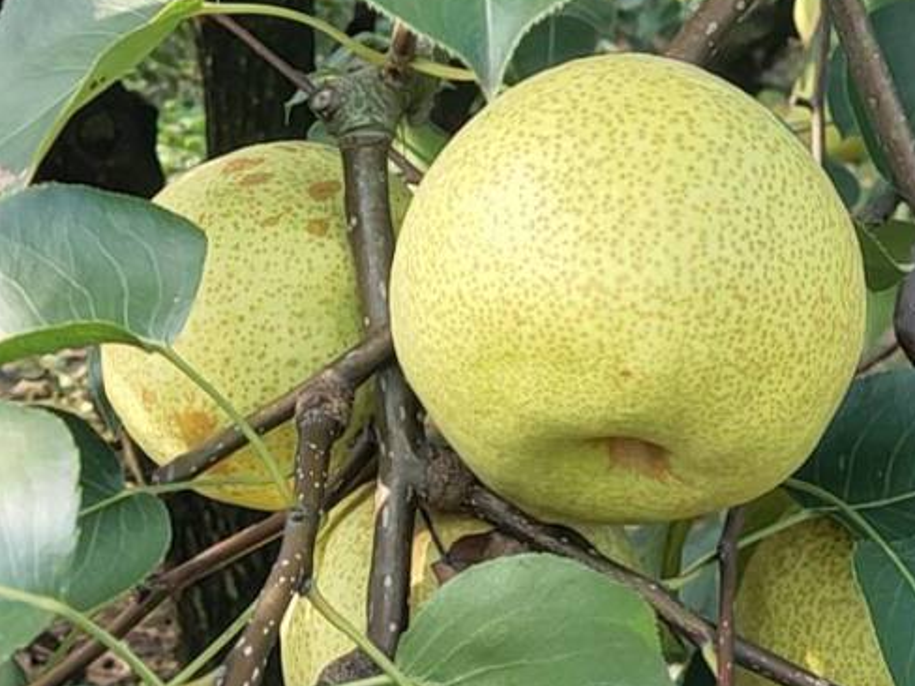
**Quick one: depth of the ripe pear at pixel column 629, row 291? Report lengths in centimeters.**
48.1 centimetres

**Quick one: depth of the spot at pixel column 644, row 283? Report lengths in centimeters.**
48.1 centimetres

**Quick one: depth of the spot at pixel column 552, row 615? Report lengths in centimeters.**
49.0 centimetres

**Quick one: depth of the spot at pixel column 501, row 617? Report lengths in centimeters.**
49.1 centimetres

**Quick one: depth of the spot at pixel column 240, row 229? Report lengths in centimeters.**
62.9 centimetres

